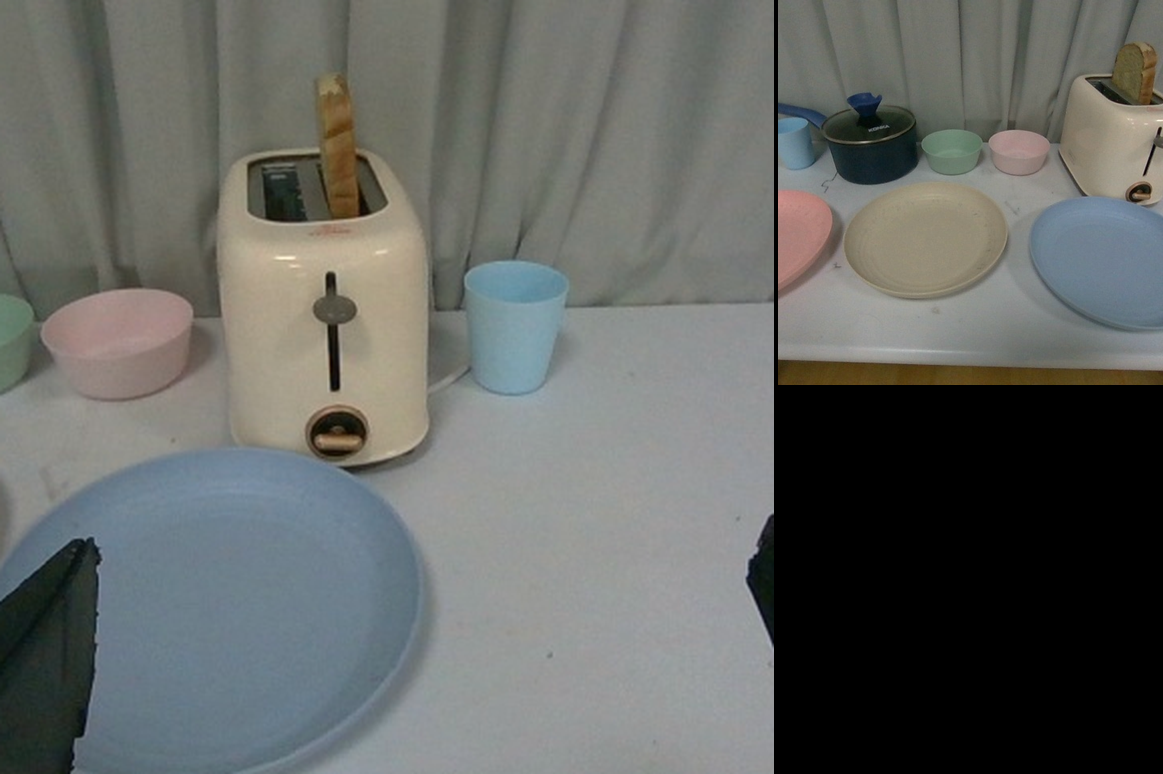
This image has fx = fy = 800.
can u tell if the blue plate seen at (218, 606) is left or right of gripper left
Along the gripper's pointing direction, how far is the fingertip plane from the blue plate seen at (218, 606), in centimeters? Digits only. 23.1
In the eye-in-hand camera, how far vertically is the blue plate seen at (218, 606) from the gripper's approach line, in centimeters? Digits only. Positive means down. +25.9
